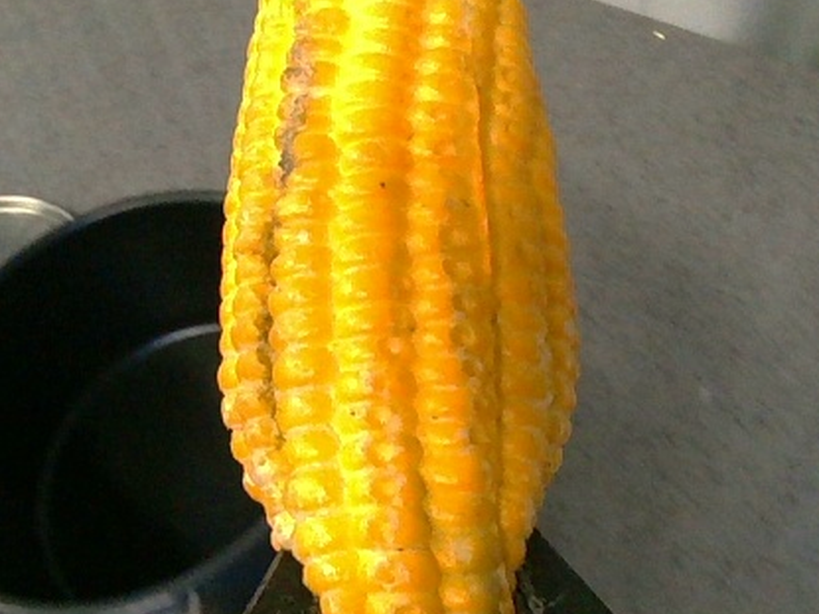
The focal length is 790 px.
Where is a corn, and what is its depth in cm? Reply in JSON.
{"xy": [397, 305], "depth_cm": 8.4}
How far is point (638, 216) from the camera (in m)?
0.387
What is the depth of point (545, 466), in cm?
9.1
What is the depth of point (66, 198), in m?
0.476
